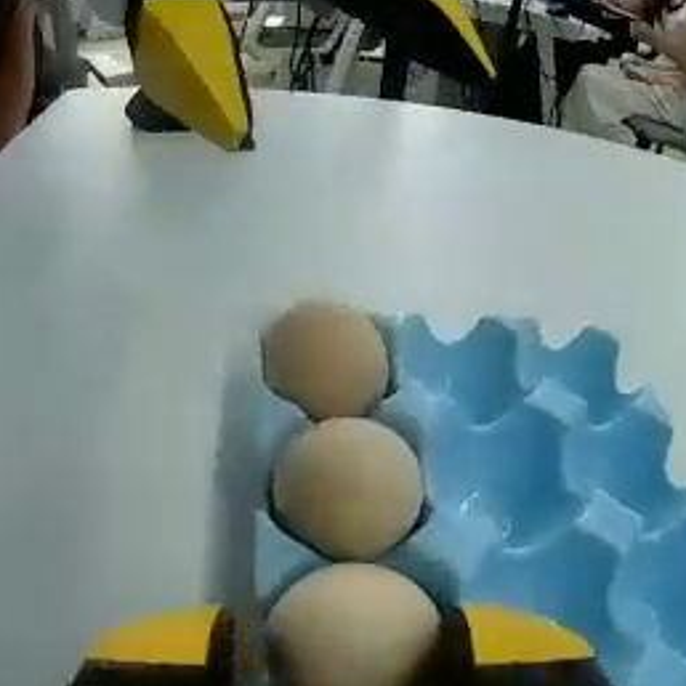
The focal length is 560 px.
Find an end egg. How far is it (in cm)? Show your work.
Pixel: (323, 354)
Opposite edges: (261, 361), (389, 361)
Size in the image = 389 - 261 = 128 px
Real size ≈ 4.1 cm
Depth = focal length × real size / size in the image = 560 × 4.1 / 128 = 17.9 cm
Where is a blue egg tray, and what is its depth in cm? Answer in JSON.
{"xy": [575, 490], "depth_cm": 15.3}
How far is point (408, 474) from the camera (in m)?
0.137
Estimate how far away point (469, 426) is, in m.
0.177
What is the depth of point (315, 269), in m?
0.280
